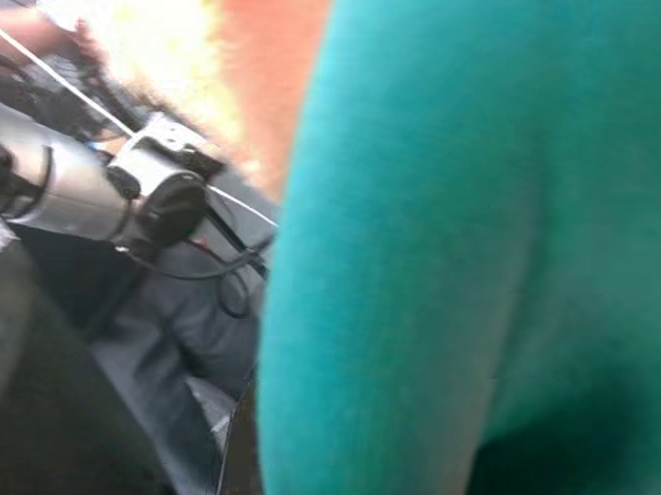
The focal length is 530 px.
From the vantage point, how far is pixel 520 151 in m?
0.050

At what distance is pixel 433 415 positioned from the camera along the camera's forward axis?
0.053 m

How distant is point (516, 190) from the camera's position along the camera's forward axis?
2.01 inches

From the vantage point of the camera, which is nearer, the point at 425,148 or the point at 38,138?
the point at 425,148

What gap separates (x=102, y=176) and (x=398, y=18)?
33.5 cm

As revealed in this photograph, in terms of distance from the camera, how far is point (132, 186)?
362mm

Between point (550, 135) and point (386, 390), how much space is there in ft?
0.096

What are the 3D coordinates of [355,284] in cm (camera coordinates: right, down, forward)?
(0.2, 0.4, 5.1)

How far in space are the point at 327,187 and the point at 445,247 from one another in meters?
0.013

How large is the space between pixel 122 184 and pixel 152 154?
0.122 feet

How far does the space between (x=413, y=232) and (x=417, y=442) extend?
2.1 centimetres

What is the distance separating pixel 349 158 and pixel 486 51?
16mm

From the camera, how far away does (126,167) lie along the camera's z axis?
1.193 feet

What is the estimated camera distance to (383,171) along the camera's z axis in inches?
2.00

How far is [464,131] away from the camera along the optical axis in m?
0.050

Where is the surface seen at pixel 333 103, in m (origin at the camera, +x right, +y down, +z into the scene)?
(0.000, -0.014, 0.052)

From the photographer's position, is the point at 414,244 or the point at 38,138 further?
the point at 38,138

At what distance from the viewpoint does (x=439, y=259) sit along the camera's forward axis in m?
0.051

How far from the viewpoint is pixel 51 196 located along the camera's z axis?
1.048ft

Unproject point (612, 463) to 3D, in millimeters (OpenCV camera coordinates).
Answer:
(33, 25, 60)
